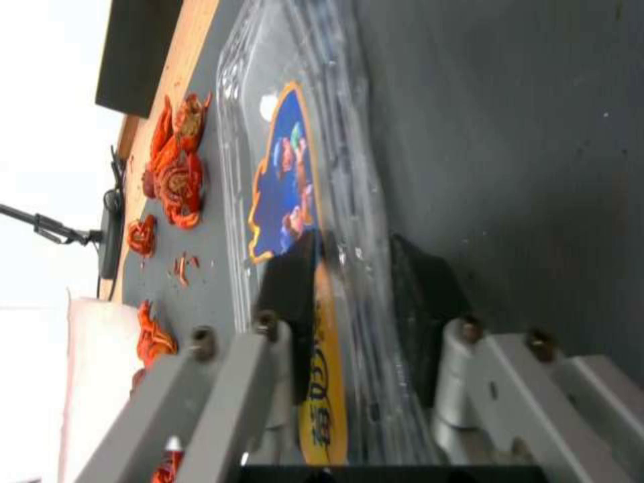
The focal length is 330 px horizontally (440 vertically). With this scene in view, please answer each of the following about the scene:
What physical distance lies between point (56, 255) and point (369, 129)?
1.126 meters

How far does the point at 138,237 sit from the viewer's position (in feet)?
1.447

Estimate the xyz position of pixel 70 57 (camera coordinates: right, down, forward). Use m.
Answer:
(-0.420, -0.238, 0.534)

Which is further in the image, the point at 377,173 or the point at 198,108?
the point at 198,108

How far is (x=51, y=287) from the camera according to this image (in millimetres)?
1037

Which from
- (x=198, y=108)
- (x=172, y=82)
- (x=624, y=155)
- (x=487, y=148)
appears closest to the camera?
(x=624, y=155)

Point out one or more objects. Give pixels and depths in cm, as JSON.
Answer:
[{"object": "container", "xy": [335, 133], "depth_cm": 13.7}]

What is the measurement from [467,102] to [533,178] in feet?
0.106

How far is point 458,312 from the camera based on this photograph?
87mm

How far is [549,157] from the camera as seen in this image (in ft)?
0.317

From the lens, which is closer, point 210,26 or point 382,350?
point 382,350

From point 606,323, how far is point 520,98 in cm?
5.6

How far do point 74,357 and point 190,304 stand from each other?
15.8cm

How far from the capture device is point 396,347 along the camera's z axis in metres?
0.115

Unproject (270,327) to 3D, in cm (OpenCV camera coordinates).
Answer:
(-1.3, 1.5, 8.2)

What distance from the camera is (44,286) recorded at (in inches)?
40.20

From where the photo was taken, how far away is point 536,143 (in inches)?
3.92

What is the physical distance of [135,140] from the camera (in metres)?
0.634
